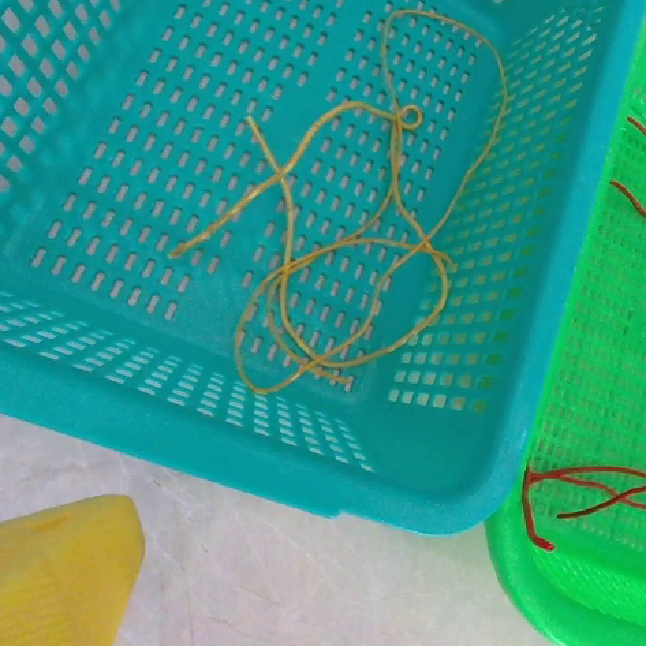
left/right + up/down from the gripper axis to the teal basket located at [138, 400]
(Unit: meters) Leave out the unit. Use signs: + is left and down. [0.083, 0.023]
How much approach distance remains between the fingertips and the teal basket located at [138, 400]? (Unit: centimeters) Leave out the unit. 7.0
